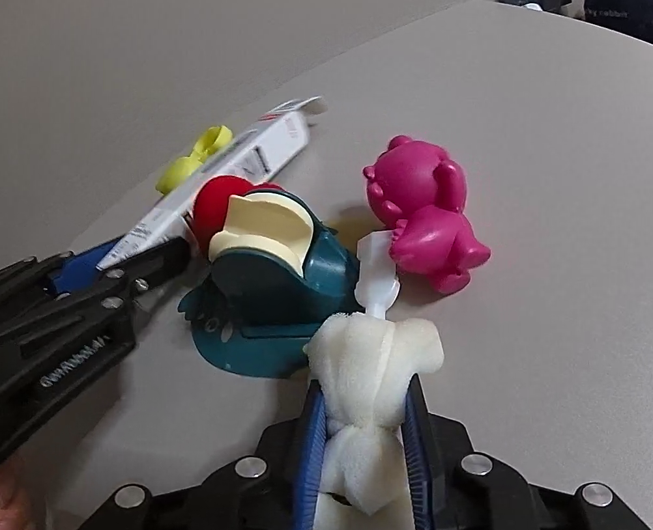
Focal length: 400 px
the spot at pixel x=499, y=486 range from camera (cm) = 6.4
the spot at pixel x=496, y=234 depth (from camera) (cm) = 16.2
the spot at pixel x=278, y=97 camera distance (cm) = 32.4
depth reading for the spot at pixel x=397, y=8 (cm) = 34.6
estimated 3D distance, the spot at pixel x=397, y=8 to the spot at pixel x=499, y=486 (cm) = 41.9
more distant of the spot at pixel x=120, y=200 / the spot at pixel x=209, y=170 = spot at pixel x=120, y=200
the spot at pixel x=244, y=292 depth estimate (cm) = 15.4
